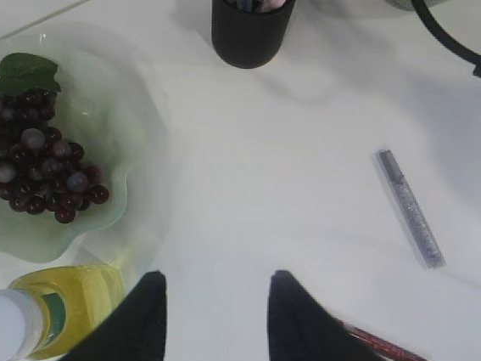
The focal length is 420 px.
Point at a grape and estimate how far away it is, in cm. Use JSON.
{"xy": [33, 138], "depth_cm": 36.3}
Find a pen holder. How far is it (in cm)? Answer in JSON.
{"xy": [246, 38], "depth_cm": 41.0}
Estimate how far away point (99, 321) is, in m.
0.319
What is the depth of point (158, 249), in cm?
43.4
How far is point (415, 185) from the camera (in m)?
0.446
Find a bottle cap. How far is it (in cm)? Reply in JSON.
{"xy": [1, 326], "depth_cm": 22.3}
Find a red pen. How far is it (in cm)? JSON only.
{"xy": [394, 352], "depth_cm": 40.9}
